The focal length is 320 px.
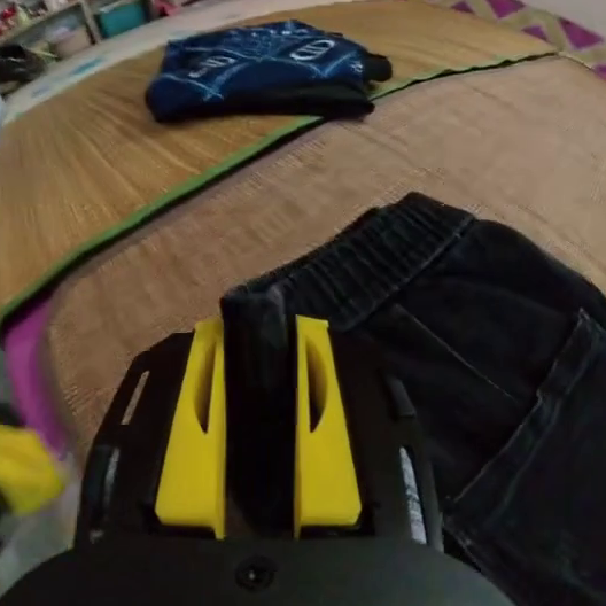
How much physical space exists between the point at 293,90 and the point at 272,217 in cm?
29.4

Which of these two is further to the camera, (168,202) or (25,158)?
(25,158)

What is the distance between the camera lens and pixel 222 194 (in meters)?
0.379

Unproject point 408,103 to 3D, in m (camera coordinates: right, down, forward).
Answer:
(0.198, -0.361, 0.520)

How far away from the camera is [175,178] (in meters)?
0.403

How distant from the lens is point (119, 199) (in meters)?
0.389

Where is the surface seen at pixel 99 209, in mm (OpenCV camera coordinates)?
(-276, -133, 381)

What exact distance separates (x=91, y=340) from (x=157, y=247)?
0.125m

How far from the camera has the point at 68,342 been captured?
0.895ft

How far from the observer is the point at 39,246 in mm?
353

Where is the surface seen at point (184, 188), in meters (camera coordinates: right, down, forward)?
(-0.148, -0.148, 0.383)

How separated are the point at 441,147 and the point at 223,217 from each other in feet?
1.113

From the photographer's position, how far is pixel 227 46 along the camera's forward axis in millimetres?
532

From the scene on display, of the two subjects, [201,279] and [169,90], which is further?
[169,90]

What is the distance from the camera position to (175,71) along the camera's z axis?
509 mm

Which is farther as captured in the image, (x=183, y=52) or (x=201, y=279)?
(x=183, y=52)

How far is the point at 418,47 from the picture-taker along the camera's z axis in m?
0.748

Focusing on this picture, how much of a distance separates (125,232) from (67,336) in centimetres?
14.6

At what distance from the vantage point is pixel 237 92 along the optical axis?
48.1 cm

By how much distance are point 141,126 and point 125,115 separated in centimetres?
11.5

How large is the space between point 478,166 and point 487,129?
0.488 ft
